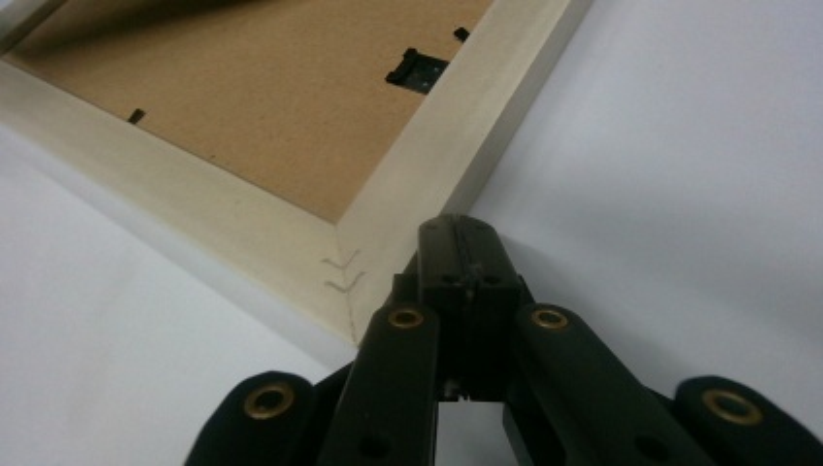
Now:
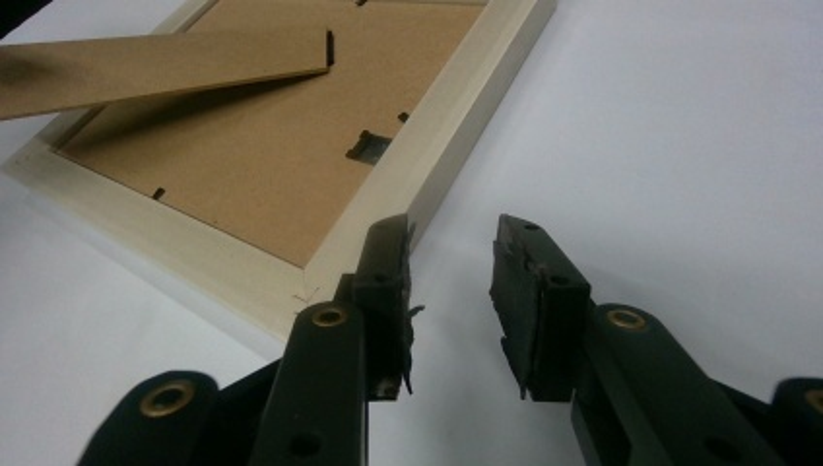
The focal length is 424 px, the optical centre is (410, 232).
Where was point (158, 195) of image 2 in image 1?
[135, 118]
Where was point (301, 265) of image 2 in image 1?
[332, 218]
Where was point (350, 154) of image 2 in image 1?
[391, 78]
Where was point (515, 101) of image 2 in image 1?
[596, 27]
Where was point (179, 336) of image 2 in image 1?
[167, 299]
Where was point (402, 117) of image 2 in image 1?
[460, 34]
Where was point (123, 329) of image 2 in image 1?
[94, 285]
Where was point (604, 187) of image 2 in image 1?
[719, 142]
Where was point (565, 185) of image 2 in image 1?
[667, 136]
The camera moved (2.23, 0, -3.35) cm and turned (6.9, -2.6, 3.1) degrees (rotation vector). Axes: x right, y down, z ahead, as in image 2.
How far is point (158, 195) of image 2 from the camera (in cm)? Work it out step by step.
In image 1: (135, 118)
Lens distortion: small
With the camera's turn undone = (135, 118) rotated by (-6.9, 2.6, -3.1) degrees = (163, 187)
Parallax in y = 187 - 195 = -8 px, too small to triangulate
Depth ≈ 19.7 cm
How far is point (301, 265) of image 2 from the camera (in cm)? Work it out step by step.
In image 1: (332, 218)
Lens distortion: small
With the camera's turn undone = (332, 218) rotated by (-6.9, 2.6, -3.1) degrees = (352, 273)
Parallax in x = 352 - 301 = 51 px
Pixels from centre = 352 - 410 = -58 px
Depth = (focal length × move right - pixels from centre × move ahead) / parallax = (424 × 2.23 - (-58) × (-3.35)) / 51 = (945.52 - 194.3) / 51 = 751.22 / 51 = 14.7 cm
